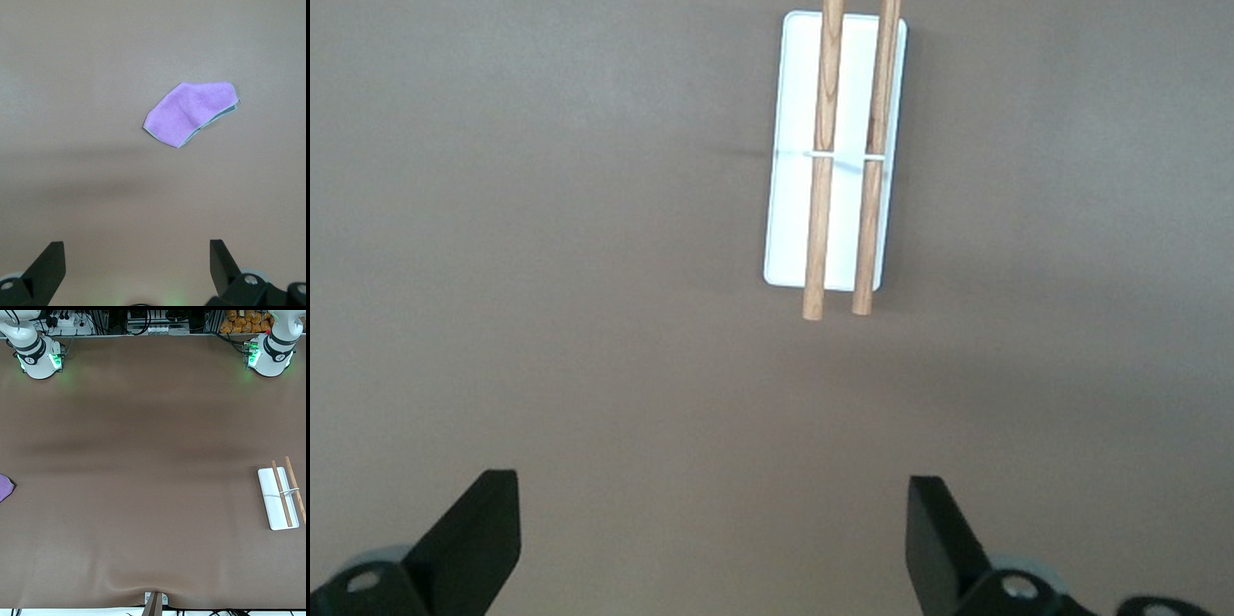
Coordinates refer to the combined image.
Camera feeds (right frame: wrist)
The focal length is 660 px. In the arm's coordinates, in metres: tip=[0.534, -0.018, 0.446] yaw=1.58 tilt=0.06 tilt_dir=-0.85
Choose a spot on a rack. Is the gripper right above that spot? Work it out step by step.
Rack: pixel (787, 189)
Going straight down, the gripper lands at: (765, 271)
Offset right in the picture: about 0.021 m
Offset up in the picture: about 0.075 m
Picture right, in the arm's axes = (cos(yaw), sin(yaw)) = (cos(1.58), sin(1.58)) = (-0.009, 1.000)
Picture up, in the arm's axes = (-sin(yaw), cos(yaw)) = (-1.000, -0.009)
Move = offset right * picture right + offset up * picture up = 0.021 * (-0.009, 1.000) + 0.075 * (-1.000, -0.009) = (-0.075, 0.020) m
Target = tip + move = (0.534, -0.018) + (-0.075, 0.020) = (0.459, 0.002) m
Length of the move = sqrt((-0.075)^2 + 0.020^2) = 0.078 m
Lined up (within 0.02 m)? 0.078 >= 0.02, so no
